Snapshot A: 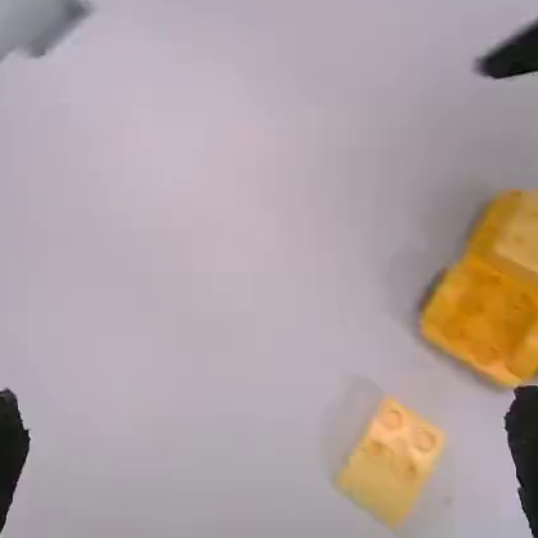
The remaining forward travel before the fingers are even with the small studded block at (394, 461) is 8.3 cm.
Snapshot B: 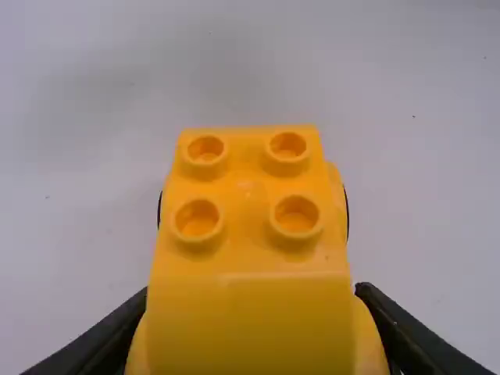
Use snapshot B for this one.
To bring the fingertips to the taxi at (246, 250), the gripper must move 0.2 cm left, 4.0 cm up and 2.7 cm back.
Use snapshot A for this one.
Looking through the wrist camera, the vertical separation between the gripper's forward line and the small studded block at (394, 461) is 11.4 cm down.
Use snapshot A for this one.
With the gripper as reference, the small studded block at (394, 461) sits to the right.
